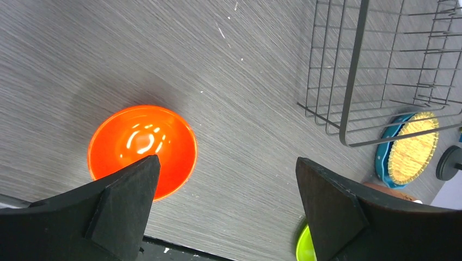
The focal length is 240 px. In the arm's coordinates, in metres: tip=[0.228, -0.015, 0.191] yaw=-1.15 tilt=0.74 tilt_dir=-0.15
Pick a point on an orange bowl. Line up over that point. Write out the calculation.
Orange bowl: at (141, 142)
Where the gripper would land: (177, 121)
Offset right in the image ≈ -0.037 m
Offset up in the image ≈ -0.028 m
Image right, in the arm's axes = (cos(yaw), sin(yaw)) = (cos(-1.15), sin(-1.15)) = (0.408, -0.913)
Image up, in the arm's axes = (-sin(yaw), cos(yaw)) = (0.913, 0.408)
Move = offset right * image right + offset up * image up = -0.037 * (0.408, -0.913) + (-0.028) * (0.913, 0.408) = (-0.041, 0.022) m
Target = tip + move = (0.228, -0.015) + (-0.041, 0.022) = (0.187, 0.007) m
Length of the move = sqrt((-0.041)^2 + 0.022^2) = 0.047 m
Already lined up (within 0.02 m)? 0.047 >= 0.02, so no
